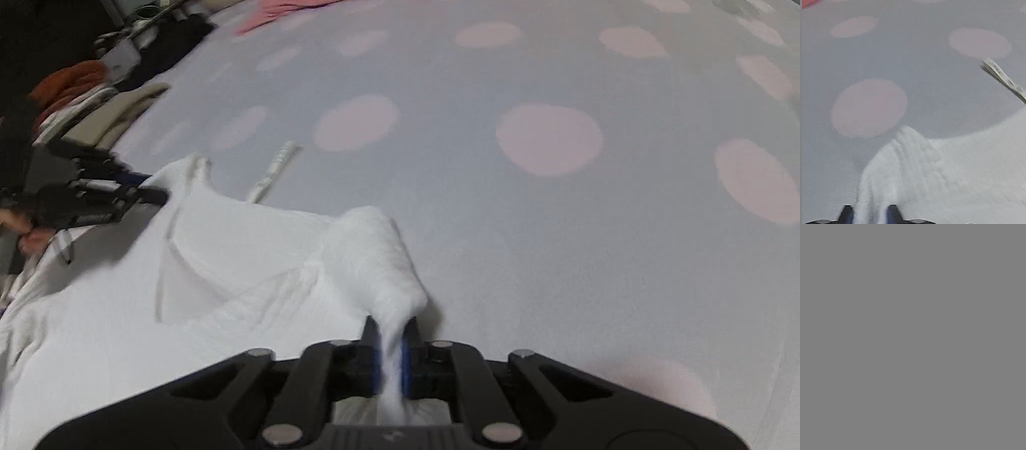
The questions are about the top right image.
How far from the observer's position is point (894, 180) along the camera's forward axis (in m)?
0.16

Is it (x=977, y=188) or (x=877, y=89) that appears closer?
(x=977, y=188)

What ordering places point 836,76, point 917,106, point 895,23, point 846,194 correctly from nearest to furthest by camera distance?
point 846,194 → point 917,106 → point 836,76 → point 895,23

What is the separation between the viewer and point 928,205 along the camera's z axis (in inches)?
5.48

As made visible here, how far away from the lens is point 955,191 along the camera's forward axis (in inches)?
5.71

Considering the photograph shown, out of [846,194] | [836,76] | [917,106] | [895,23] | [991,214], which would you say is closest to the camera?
[991,214]

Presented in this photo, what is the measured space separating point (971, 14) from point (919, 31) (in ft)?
0.29

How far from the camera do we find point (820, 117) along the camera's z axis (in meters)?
0.23

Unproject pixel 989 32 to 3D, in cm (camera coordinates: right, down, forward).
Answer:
(9.8, -10.3, 29.4)

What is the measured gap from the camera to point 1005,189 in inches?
5.60

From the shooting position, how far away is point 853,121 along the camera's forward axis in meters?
0.22

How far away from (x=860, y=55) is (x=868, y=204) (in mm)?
198

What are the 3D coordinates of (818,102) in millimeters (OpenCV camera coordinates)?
(-98, -12, 244)

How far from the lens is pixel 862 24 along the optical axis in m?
0.36

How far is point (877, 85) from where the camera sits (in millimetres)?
246

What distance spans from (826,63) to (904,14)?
14.7 centimetres

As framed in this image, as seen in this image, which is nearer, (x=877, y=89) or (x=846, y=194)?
(x=846, y=194)

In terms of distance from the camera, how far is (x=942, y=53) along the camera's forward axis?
0.27 meters

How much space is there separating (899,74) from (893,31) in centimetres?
10.1

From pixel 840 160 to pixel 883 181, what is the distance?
0.156ft

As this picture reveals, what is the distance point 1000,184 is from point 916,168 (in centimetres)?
5.7

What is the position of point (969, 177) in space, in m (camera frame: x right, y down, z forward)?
(0.036, 0.041, 0.153)

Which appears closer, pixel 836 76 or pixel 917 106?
pixel 917 106
